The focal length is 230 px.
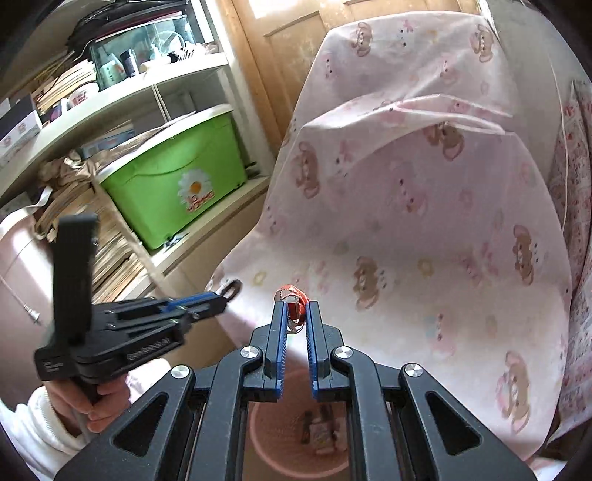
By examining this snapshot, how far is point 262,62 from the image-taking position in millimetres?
608

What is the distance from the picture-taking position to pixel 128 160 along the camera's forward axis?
15.25 inches

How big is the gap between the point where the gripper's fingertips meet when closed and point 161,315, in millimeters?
105

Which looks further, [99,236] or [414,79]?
[99,236]

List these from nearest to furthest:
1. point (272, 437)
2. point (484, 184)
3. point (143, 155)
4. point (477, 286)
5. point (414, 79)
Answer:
point (484, 184)
point (477, 286)
point (414, 79)
point (272, 437)
point (143, 155)

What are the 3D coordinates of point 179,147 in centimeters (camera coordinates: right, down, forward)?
(-30.2, -26.6, 49.5)

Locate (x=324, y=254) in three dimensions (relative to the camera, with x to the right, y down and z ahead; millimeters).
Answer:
(49, 8, 385)

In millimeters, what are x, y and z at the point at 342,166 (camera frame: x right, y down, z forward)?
(68, -120, 308)

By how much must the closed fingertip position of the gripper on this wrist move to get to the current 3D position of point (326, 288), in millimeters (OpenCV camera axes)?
(45, 20, 197)

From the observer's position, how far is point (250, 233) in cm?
43.8

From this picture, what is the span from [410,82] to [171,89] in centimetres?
74.2

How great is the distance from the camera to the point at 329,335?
90 millimetres

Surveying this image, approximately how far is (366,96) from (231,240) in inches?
20.81

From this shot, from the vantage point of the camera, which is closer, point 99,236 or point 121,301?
point 121,301

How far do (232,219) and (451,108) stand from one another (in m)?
0.604

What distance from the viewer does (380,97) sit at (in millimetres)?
352

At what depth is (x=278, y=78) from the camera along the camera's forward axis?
63.6 cm

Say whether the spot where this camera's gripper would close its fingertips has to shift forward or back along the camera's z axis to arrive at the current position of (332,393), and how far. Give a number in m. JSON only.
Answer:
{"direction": "back", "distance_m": 0.066}

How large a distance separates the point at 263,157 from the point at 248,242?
0.390 meters

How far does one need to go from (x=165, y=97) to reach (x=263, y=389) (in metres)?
0.993

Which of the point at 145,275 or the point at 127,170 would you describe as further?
the point at 145,275

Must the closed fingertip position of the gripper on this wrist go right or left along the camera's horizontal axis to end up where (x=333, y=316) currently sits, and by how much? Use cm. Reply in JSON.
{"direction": "right", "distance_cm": 4.8}

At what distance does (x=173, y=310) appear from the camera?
17.5cm

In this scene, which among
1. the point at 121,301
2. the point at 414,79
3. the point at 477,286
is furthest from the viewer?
the point at 414,79

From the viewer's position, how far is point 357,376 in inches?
2.49

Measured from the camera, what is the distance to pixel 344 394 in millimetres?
63

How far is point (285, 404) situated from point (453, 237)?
502 millimetres
